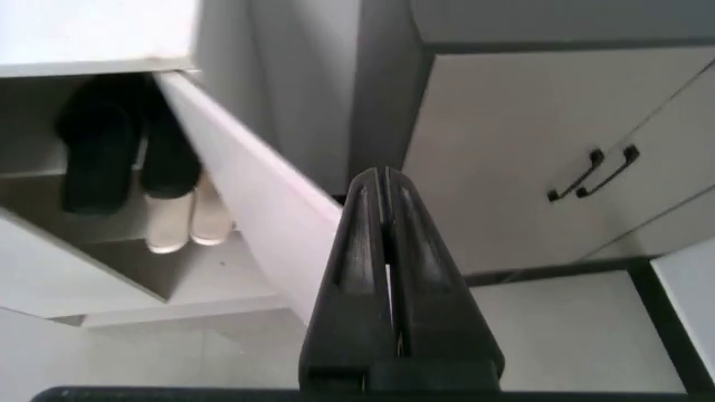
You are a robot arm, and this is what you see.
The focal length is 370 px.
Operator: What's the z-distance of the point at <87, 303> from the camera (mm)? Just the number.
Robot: 767
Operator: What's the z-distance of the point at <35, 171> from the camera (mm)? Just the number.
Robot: 522
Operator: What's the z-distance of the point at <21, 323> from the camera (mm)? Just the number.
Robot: 974
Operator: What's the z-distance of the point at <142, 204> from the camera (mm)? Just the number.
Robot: 720
